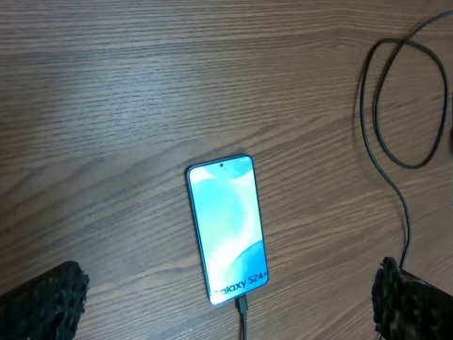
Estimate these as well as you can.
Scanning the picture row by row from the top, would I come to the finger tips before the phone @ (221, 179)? No
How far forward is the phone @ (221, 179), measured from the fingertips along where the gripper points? 21.1cm
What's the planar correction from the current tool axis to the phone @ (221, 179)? Left by 1.3cm, down by 7.7cm
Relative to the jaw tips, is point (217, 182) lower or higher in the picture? Higher
